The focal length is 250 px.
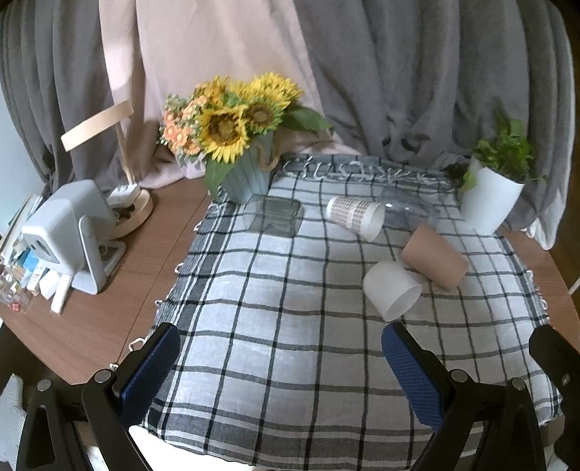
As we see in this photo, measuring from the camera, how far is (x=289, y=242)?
1.422 ft

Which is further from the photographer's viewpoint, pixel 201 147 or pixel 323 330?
pixel 201 147

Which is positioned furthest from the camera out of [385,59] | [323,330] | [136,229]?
[136,229]

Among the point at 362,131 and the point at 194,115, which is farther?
the point at 362,131

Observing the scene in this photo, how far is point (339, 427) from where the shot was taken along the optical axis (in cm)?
20.8

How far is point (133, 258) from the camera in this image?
427 mm

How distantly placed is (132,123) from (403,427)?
843mm

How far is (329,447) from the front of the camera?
0.191 m

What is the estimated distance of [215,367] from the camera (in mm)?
269

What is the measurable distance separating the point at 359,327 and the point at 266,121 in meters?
0.331

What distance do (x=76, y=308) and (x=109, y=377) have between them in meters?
0.459

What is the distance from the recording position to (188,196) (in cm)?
58.2

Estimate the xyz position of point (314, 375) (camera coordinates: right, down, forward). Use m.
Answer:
(0.031, 0.166, 0.260)

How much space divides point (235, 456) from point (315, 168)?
0.590m

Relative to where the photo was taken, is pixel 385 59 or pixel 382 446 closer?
pixel 382 446

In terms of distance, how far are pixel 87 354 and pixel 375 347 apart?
17.59 inches

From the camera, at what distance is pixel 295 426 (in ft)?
0.698

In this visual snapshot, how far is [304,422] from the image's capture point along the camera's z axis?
0.708 feet

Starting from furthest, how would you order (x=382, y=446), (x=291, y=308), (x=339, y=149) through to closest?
(x=339, y=149) > (x=291, y=308) > (x=382, y=446)

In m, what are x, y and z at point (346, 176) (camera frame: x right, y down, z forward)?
(0.141, -0.149, 0.590)

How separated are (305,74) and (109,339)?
0.661 metres

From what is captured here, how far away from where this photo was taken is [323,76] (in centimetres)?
50.5

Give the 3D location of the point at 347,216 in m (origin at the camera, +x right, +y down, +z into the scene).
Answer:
(0.099, -0.033, 0.417)
